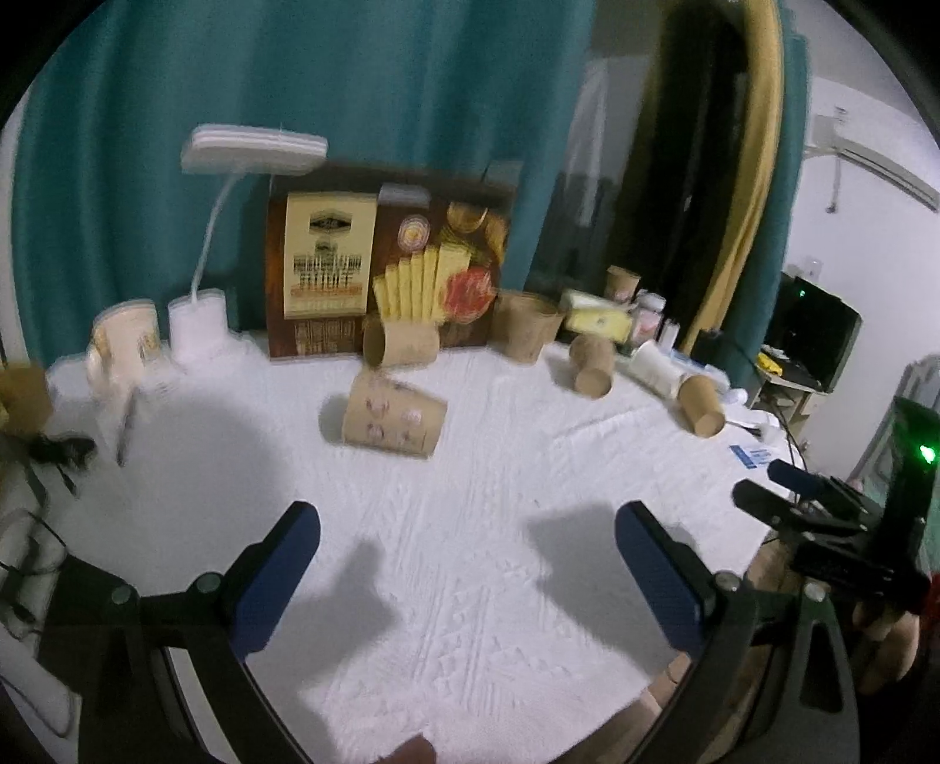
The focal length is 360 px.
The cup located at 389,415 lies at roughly 30.1 centimeters from the camera.
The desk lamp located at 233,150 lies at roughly 20.3 centimeters from the camera.
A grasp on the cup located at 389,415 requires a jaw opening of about 8.3 centimeters.
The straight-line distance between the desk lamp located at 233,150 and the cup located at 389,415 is 28.0 centimeters.
